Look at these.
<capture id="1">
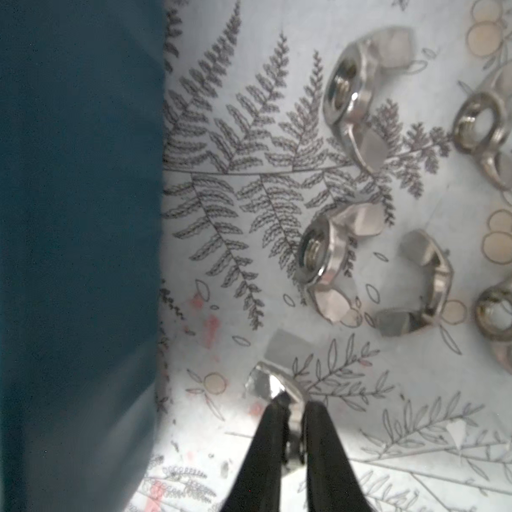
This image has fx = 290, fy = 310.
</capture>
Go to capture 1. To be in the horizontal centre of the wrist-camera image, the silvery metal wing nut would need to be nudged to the left.
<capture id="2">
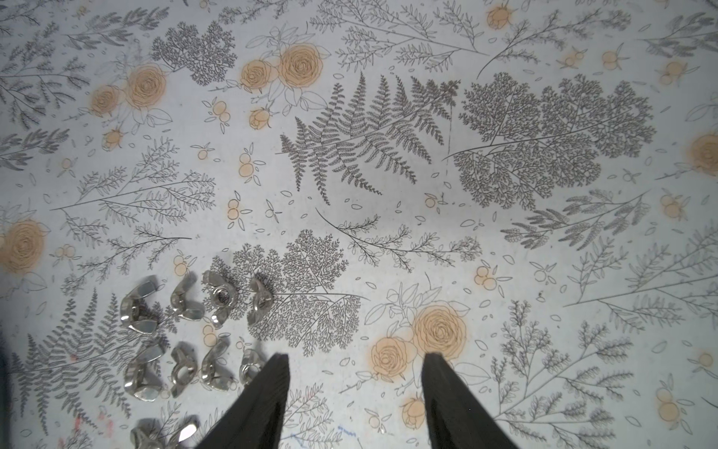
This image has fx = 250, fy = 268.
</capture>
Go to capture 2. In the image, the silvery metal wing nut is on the left.
